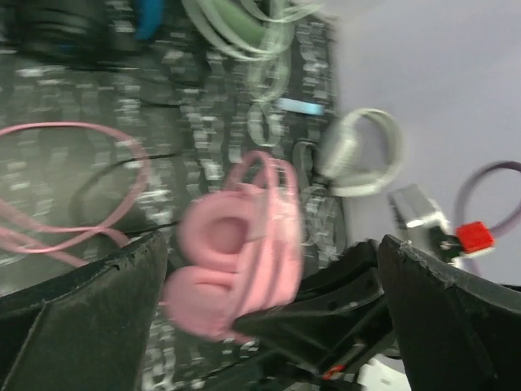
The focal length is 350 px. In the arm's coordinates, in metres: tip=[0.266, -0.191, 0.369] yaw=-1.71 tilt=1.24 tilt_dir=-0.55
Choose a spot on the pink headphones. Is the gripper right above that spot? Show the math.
Pink headphones: at (241, 248)
Where the gripper would land: (30, 251)
Error right in the image ≈ 0.086 m
Error up in the image ≈ 0.002 m
Image right, in the arm's axes = (cos(yaw), sin(yaw)) = (cos(-1.71), sin(-1.71)) = (-0.139, -0.990)
Image up, in the arm's axes = (-sin(yaw), cos(yaw)) = (0.990, -0.139)
Move = error right · image right + error up · image up = 0.086 · (-0.139, -0.990) + 0.002 · (0.990, -0.139) = (-0.010, -0.085) m
Goal = tip + move = (0.266, -0.191) + (-0.010, -0.085) = (0.256, -0.276) m
Length of the move = √((-0.010)² + (-0.085)²) = 0.086 m
Lined up (within 0.02 m)? 0.086 ≥ 0.02, so no
